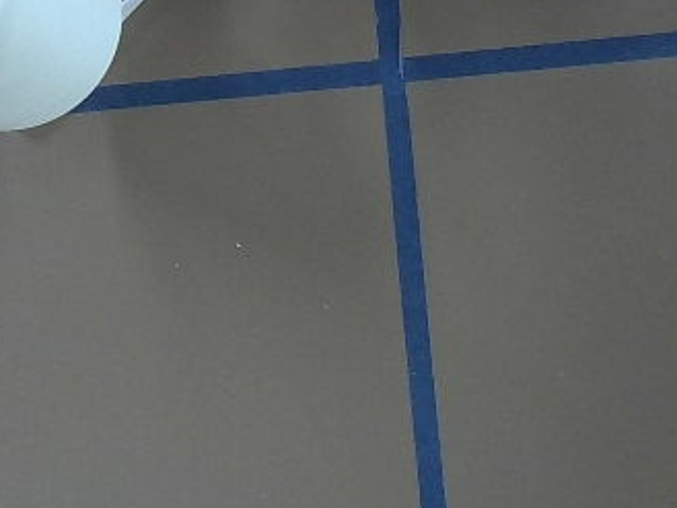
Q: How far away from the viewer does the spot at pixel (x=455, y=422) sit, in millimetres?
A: 382 millimetres
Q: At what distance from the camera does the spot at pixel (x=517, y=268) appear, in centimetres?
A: 37.9 centimetres
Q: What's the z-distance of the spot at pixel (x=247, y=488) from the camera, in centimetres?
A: 38.4 centimetres
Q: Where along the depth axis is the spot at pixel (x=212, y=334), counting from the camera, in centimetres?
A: 38.0 centimetres
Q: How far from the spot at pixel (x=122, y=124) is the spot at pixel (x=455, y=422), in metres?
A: 0.176 metres
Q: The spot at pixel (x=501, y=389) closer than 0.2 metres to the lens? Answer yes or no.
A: no
